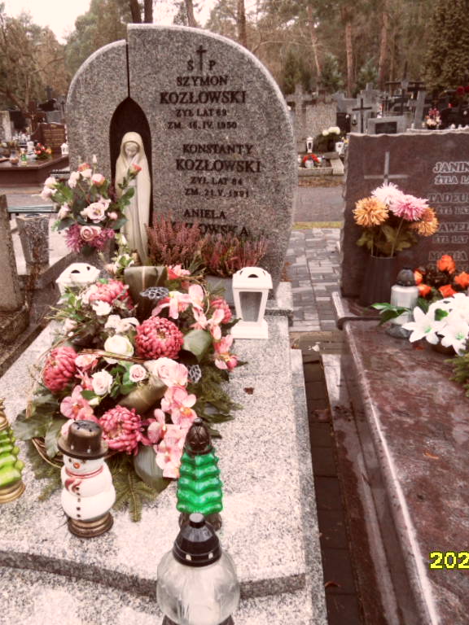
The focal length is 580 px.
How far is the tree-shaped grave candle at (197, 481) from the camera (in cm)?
134.0
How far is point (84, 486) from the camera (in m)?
1.135
